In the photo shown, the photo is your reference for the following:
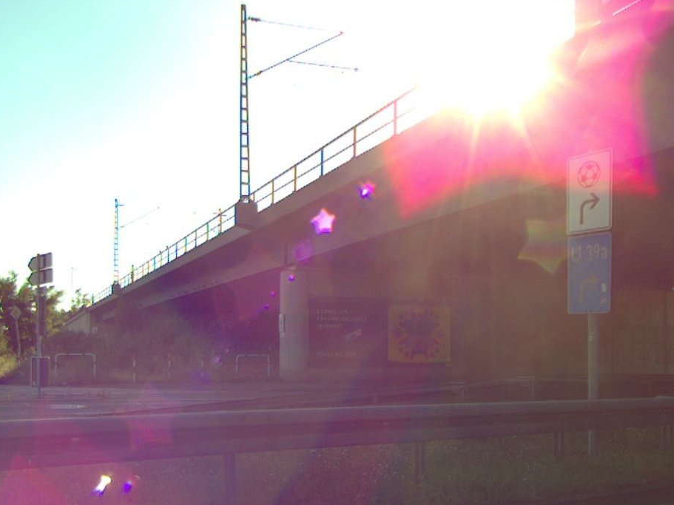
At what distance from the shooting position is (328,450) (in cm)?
833

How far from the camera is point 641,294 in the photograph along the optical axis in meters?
42.3

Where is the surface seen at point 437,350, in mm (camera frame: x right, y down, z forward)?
(4577, 4369, 34315)

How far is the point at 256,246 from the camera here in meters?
36.6

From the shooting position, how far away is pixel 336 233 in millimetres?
27879

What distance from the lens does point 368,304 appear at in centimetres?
3239

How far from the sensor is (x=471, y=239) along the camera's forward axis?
27383mm

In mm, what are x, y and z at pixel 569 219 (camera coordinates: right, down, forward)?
(2751, -349, 9313)

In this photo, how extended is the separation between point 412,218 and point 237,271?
17699 mm

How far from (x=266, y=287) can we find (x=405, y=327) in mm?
21120

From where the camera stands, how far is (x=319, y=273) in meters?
31.3

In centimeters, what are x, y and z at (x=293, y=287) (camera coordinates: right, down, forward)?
(-187, 144, 3059)

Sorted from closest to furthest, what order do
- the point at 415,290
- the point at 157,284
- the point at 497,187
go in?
1. the point at 497,187
2. the point at 415,290
3. the point at 157,284

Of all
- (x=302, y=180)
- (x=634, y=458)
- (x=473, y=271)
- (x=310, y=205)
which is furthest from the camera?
(x=473, y=271)

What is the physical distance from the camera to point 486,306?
3621 centimetres

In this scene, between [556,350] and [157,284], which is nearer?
[556,350]

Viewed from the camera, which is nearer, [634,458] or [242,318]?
[634,458]

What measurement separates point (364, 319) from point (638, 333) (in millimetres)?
18084

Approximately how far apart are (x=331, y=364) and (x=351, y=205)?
311 inches

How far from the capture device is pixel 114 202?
69.3m

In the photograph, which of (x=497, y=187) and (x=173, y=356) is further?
(x=173, y=356)

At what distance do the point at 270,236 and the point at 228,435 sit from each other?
29556mm

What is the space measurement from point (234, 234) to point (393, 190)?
11.2m
